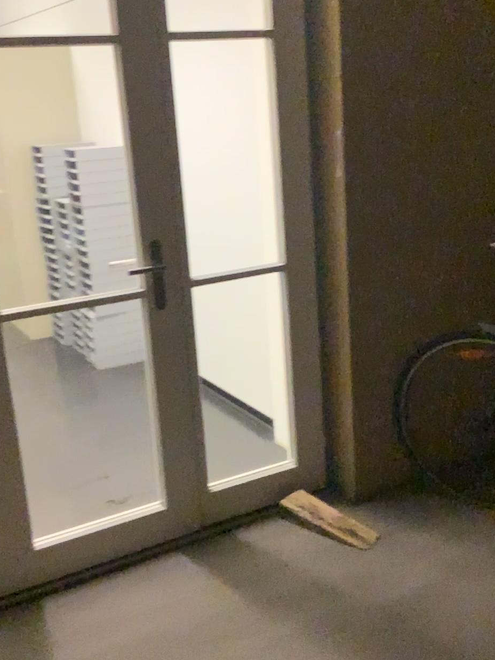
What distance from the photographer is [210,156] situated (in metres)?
3.98

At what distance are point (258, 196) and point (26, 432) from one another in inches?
56.3

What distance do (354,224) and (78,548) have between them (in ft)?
4.69

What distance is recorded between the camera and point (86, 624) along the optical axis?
103 inches

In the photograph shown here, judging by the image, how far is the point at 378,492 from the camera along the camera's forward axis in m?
3.22

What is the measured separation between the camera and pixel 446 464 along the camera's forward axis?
3315 millimetres

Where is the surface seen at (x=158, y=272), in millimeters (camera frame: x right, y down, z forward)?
(-291, -189, 2809)

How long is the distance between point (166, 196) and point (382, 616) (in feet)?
4.78

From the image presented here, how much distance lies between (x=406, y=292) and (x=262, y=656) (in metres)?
1.39

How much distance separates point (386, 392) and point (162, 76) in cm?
140

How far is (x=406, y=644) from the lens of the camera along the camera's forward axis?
7.81 ft

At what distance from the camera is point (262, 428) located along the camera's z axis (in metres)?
3.64

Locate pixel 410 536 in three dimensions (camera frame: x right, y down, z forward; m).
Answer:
(0.56, 0.71, 2.93)

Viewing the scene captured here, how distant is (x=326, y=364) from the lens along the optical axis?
10.2 feet

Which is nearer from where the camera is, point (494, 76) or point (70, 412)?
point (494, 76)

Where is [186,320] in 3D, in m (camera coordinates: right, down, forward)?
(-0.20, -0.03, 2.88)

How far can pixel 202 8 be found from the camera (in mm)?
3890

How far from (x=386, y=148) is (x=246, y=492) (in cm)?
134

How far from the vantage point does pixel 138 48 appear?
2585mm
